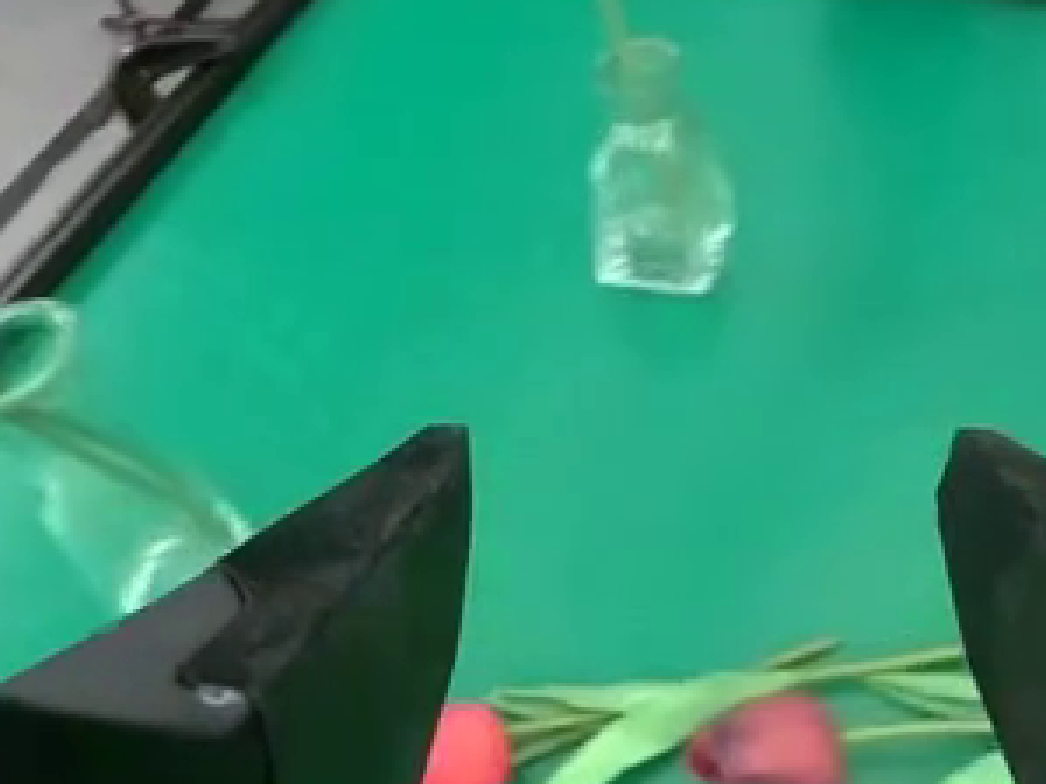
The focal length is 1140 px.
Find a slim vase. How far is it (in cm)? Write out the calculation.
Location: (662, 208)
Endpoints: (592, 166), (722, 166)
Size in pixels = 722 - 592 = 130 px
True size ~ 5.8 cm
Depth = focal length * true size / size in pixels = 1140 * 5.8 / 130 = 50.9 cm
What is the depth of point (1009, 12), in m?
0.616
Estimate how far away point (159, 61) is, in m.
0.687
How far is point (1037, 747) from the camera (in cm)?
8.7
